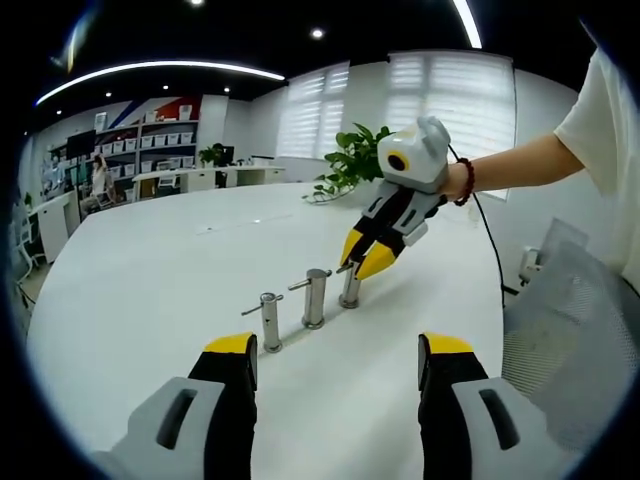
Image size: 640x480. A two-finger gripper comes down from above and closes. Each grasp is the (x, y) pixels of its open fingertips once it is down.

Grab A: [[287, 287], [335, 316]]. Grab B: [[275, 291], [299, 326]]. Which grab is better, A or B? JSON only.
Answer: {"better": "A", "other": "blocked"}

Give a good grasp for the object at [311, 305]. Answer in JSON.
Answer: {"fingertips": [[279, 305], [333, 292]]}

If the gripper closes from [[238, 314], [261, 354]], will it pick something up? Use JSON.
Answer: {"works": true}

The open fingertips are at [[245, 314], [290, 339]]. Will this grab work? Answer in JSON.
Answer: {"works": true}

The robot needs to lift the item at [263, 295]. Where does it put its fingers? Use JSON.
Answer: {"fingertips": [[248, 316], [260, 341]]}

